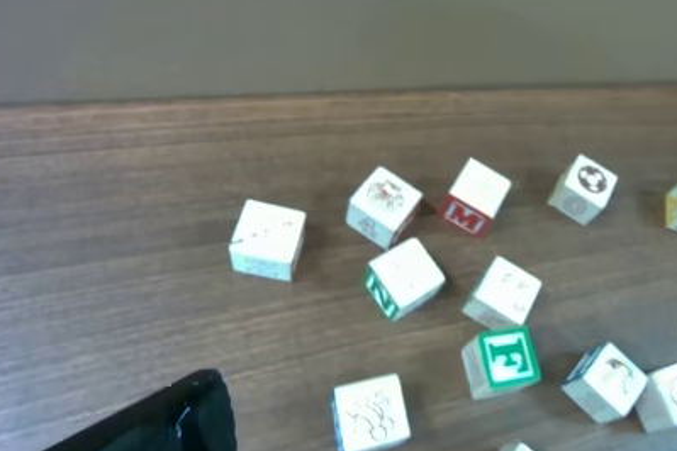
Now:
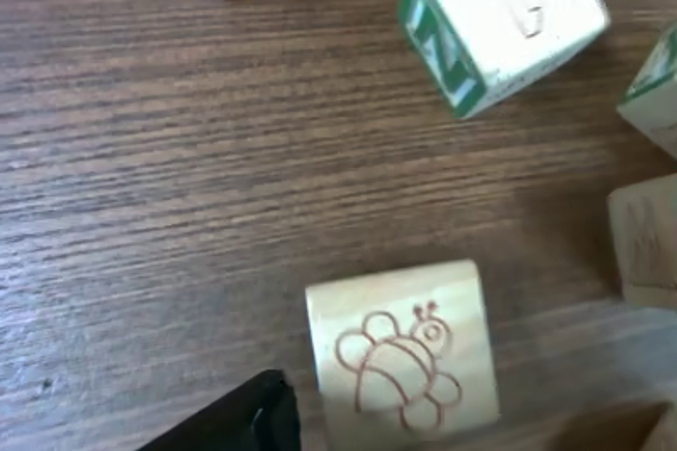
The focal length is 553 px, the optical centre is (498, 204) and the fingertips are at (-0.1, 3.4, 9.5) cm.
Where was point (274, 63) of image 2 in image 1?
[311, 305]
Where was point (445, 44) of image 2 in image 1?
[382, 292]
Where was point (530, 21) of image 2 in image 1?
[414, 282]
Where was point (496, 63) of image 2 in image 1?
[402, 298]
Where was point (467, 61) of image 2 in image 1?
[391, 298]
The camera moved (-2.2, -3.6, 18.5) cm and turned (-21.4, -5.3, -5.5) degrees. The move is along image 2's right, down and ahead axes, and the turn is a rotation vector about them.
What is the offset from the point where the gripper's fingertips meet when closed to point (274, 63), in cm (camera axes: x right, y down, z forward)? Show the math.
Same point in image 1: (311, 305)
Lens distortion: small
Without the rotation = (311, 305) rotated by (21.4, 5.3, 5.5) degrees = (367, 80)
Shift in x = 367 - 274 = 93 px
Pixels from centre = 367 - 498 = -131 px
Depth = (focal length * move right - pixels from centre * move ahead) / shift = (553 * (-2.2) - (-131) * 18.5) / 93 = (-1216.6 - (-2423.5)) / 93 = 1206.9 / 93 = 13.0 cm
Right of the camera = (x - centre x) * depth / focal length = (274 - 498) * 13.0 / 553 = -5.3 cm
Down from the camera = (y - centre y) * depth / focal length = (63 - 204) * 13.0 / 553 = -3.3 cm
From the fingertips = (right, down, depth) - fingertips = (-5.3, -3.3, 13.0) - (-0.1, 3.4, 9.5) = (-5.2, -6.7, 3.5) cm
Is that point where the fingertips would close? no
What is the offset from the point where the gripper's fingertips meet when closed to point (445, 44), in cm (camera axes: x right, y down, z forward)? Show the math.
Same point in image 1: (382, 292)
Lens distortion: small, but the shift is too small to rely on once the turn is undone
Depth ≈ 11.7 cm
Right of the camera = (x - centre x) * depth / focal length = (445 - 498) * 11.7 / 553 = -1.1 cm
Down from the camera = (y - centre y) * depth / focal length = (44 - 204) * 11.7 / 553 = -3.4 cm
From the fingertips = (right, down, depth) - fingertips = (-1.1, -3.4, 11.7) - (-0.1, 3.4, 9.5) = (-1.0, -6.8, 2.2) cm
Is that point where the fingertips would close? no
